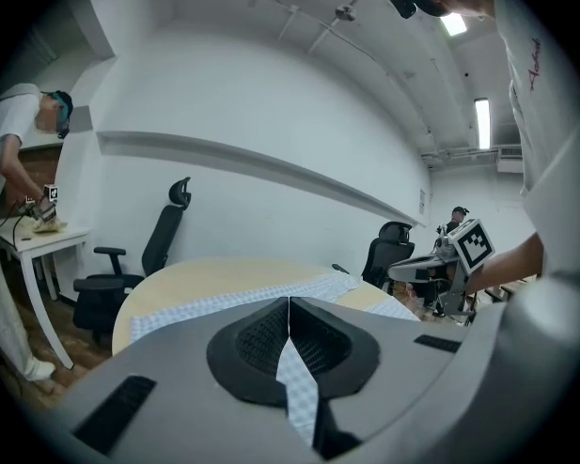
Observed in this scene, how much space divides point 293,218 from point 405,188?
90.86 inches

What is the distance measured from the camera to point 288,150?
3.584 feet

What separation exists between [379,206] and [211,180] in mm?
2182

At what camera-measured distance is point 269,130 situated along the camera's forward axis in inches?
39.30

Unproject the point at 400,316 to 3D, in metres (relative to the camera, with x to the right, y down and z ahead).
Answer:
(0.394, 0.302, 0.392)

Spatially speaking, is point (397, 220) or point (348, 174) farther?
point (397, 220)

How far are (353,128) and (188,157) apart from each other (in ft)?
5.873

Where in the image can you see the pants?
[240,302]

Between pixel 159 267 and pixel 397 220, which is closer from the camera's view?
pixel 159 267

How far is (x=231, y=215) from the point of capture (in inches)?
42.87

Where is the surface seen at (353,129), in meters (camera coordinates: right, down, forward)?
(0.779, -1.243, 1.411)

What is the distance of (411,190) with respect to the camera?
225.2 centimetres

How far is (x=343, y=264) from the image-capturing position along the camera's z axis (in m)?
1.711

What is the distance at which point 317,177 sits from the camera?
4.397 feet

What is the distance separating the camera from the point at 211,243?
1042 mm

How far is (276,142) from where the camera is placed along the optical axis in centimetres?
104.0

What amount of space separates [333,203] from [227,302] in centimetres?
142.9

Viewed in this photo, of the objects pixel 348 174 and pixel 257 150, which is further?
pixel 348 174
